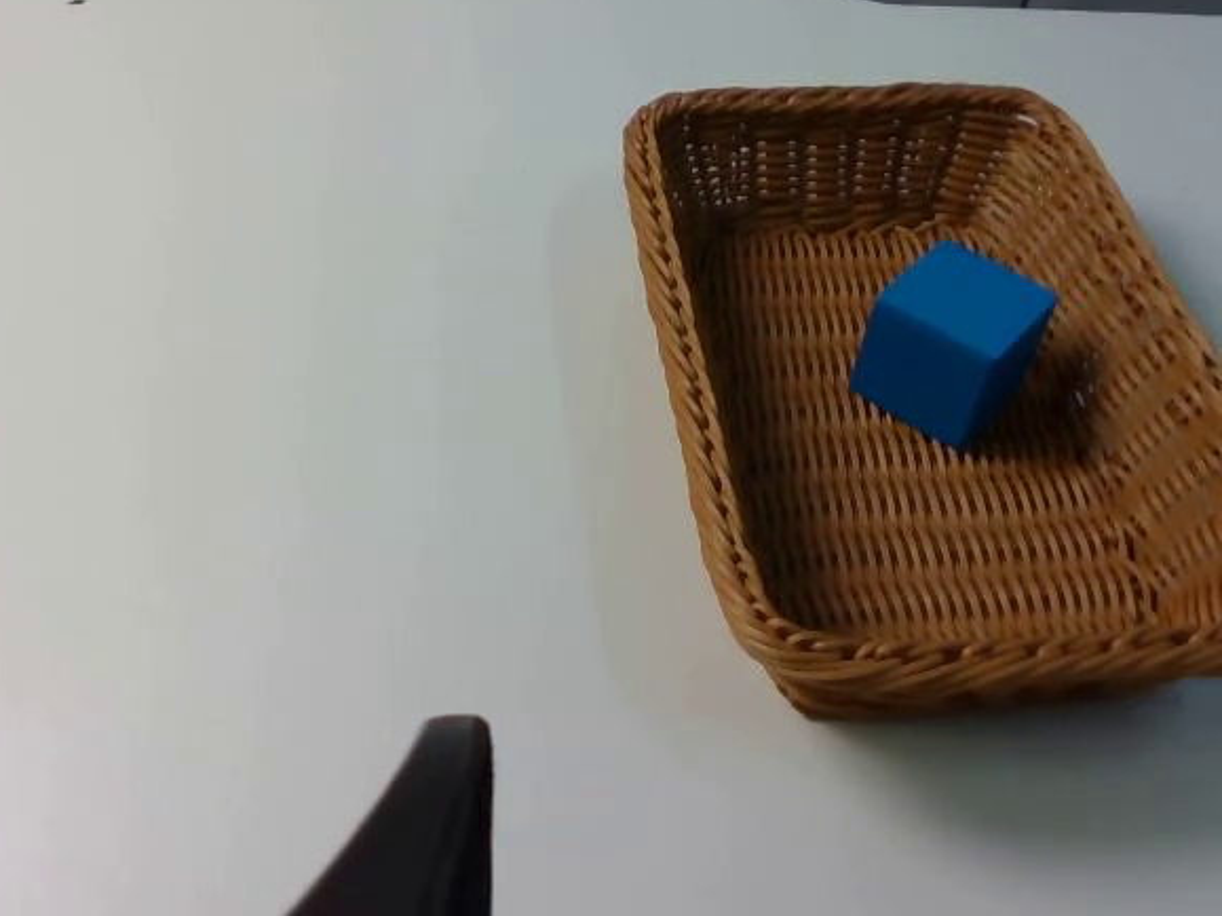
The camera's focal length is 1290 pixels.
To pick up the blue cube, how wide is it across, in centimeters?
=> ~6.6 cm.
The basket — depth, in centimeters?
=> ~46.6 cm.
